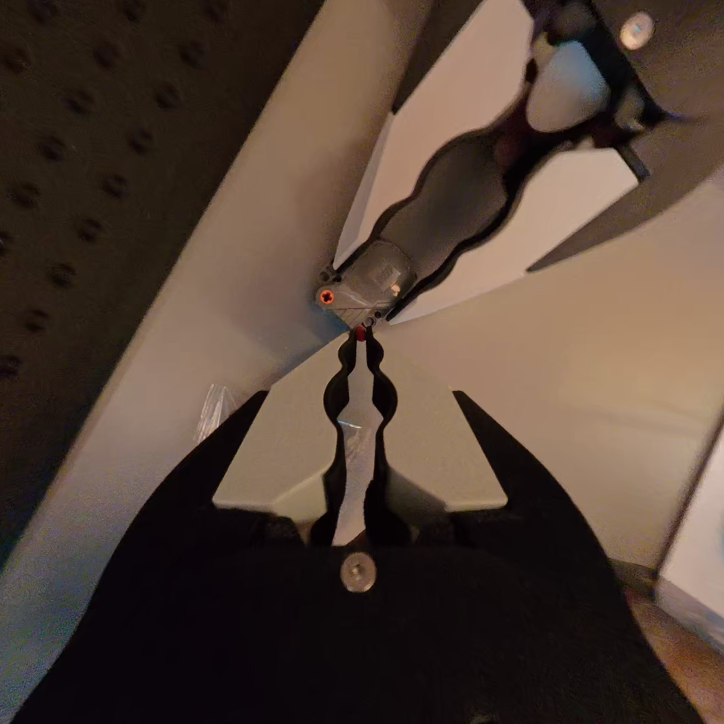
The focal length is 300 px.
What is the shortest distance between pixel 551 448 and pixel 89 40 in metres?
0.313

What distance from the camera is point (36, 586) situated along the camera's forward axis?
15.1 centimetres

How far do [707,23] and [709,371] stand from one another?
25.1 cm

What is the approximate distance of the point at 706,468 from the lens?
0.230m

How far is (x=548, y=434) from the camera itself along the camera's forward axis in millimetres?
205

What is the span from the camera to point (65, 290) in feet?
0.417

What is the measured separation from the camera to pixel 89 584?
15.5cm

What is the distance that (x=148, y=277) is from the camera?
0.142 metres

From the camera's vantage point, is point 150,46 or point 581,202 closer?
point 581,202

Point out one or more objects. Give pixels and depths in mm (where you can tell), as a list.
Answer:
- motor block (372, 280): 150 mm
- small red pin (359, 333)

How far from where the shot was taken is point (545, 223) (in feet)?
0.362

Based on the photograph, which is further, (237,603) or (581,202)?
(581,202)

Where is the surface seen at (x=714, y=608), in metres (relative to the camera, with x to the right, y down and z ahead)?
(0.281, 0.197, 0.242)

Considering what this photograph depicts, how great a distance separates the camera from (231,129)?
5.66 inches

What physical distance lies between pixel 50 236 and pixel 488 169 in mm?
220

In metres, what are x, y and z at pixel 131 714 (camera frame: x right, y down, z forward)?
(-0.028, 0.042, 0.036)

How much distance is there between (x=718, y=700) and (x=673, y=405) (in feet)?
0.537

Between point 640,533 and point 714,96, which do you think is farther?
point 640,533
